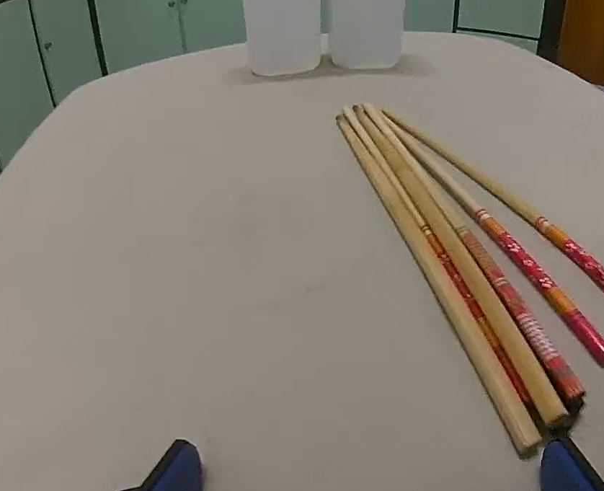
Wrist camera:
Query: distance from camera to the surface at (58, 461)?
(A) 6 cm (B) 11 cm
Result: (B) 11 cm
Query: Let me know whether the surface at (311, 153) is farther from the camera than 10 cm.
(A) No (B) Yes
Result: (B) Yes
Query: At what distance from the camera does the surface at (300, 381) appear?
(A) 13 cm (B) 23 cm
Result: (A) 13 cm
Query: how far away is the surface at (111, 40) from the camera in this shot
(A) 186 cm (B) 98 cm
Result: (A) 186 cm
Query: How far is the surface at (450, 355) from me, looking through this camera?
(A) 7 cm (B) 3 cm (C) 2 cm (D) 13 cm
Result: (D) 13 cm
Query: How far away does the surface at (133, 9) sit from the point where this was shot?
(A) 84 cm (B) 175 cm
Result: (B) 175 cm
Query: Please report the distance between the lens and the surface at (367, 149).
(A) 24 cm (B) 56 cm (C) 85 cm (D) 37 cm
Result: (A) 24 cm
